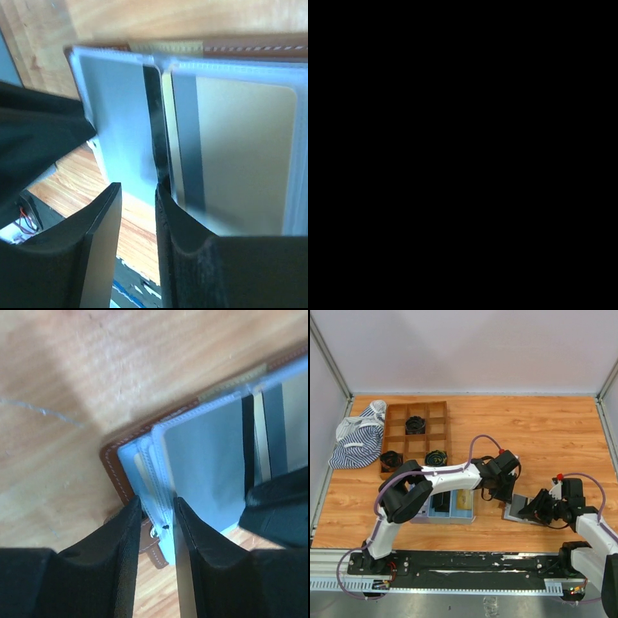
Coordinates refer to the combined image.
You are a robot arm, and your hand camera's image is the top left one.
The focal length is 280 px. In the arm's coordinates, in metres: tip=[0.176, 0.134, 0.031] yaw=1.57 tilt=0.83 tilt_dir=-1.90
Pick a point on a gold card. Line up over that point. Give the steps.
Gold card: at (244, 154)
Going straight down, the gripper lands at: (149, 180)
Gap right in the image ≈ 0.048 m
Gap up in the image ≈ 0.043 m
Image right, in the arm's axes = (cos(yaw), sin(yaw)) = (cos(1.57), sin(1.57)) = (0.001, 1.000)
Image up, in the arm's axes = (-sin(yaw), cos(yaw)) = (-1.000, 0.001)
Move = gap right × image right + gap up × image up = 0.048 × (0.001, 1.000) + 0.043 × (-1.000, 0.001) = (-0.043, 0.048) m
Goal = tip + move = (0.176, 0.134) + (-0.043, 0.048) = (0.133, 0.182) m
Length of the move = √((-0.043)² + 0.048²) = 0.064 m
Lined up to begin with (within 0.02 m)? 0.064 ≥ 0.02, so no
